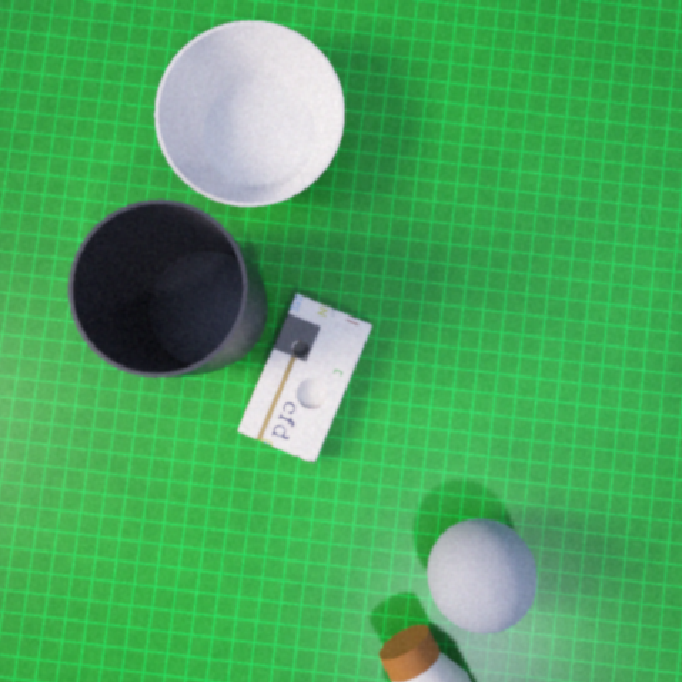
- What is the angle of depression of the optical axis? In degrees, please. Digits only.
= 86
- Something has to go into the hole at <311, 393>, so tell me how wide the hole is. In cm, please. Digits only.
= 1.8
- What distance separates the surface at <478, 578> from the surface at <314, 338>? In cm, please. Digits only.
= 15.1
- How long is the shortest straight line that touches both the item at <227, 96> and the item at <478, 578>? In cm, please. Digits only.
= 19.5
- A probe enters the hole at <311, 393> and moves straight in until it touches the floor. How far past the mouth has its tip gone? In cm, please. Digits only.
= 0.5
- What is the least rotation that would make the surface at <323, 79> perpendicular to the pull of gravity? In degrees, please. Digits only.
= 63
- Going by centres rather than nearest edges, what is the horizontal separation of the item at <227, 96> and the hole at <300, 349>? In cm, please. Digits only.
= 12.8
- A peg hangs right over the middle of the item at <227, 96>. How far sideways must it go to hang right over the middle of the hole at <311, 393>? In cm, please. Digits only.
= 15.4
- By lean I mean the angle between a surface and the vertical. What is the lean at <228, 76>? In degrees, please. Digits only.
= 30
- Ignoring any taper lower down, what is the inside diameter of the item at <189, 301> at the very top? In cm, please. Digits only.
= 7.5
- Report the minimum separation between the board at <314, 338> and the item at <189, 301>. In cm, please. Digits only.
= 0.9
